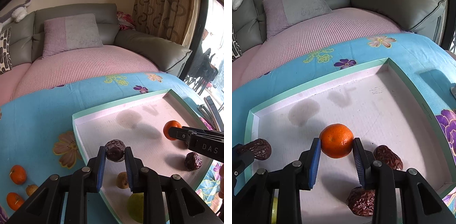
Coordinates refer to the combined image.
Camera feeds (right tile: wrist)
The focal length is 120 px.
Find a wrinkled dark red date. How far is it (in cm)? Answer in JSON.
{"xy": [260, 149], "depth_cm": 13.7}
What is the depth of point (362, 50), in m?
0.26
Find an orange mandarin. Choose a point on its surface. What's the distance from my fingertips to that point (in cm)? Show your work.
Where the fingertips would meet: at (336, 143), depth ≈ 12.9 cm
Orange mandarin: at (336, 140), depth ≈ 11.7 cm
Ahead = object depth - fingertip depth = 11.7 - 12.9 = -1.2 cm
Right of the fingertips ≈ 0.0 cm
Down from the fingertips ≈ -0.7 cm
Total distance = √(ahead² + right² + down²) = √((-1.2)² + 0.0² + (-0.7)²) = 1.4 cm
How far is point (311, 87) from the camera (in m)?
0.20
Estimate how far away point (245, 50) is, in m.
0.66
